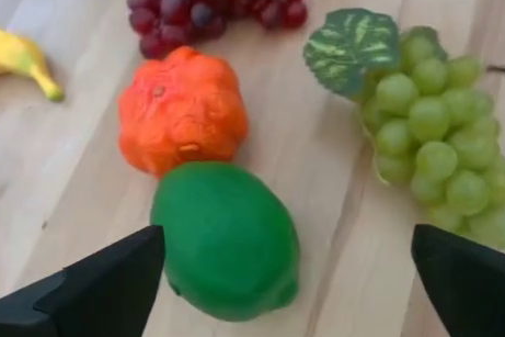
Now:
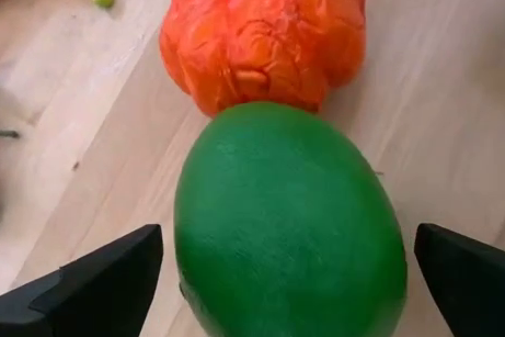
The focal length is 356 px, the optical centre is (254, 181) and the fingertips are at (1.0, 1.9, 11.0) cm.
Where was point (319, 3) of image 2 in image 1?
[217, 100]
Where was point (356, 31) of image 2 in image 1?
[242, 111]
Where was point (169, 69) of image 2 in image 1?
[126, 155]
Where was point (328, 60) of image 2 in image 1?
[231, 130]
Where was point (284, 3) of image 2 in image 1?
[198, 104]
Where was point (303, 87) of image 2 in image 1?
[221, 147]
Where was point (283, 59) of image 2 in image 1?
[206, 134]
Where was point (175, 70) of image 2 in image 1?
[133, 156]
